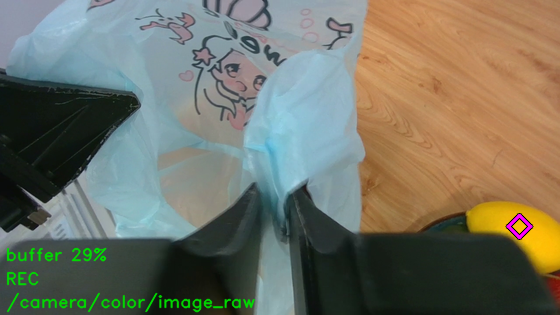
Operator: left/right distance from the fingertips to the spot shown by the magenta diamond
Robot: right by 0.234 metres
